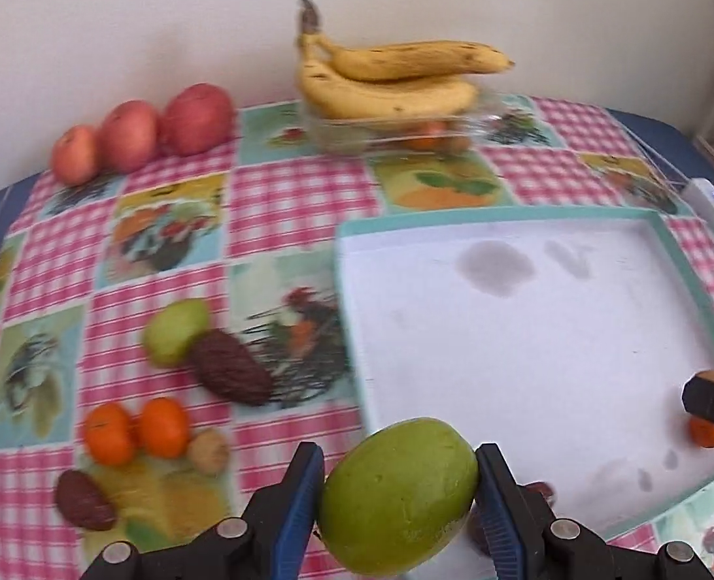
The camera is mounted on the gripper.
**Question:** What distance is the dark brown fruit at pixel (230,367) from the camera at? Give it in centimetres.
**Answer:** 21.8 centimetres

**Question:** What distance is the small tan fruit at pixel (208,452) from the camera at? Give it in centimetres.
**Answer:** 19.4 centimetres

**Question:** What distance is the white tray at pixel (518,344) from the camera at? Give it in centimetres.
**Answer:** 24.7 centimetres

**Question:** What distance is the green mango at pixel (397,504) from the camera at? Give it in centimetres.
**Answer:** 9.0 centimetres

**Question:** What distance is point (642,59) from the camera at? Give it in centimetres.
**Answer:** 41.8 centimetres

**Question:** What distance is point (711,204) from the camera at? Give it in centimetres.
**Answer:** 33.2 centimetres

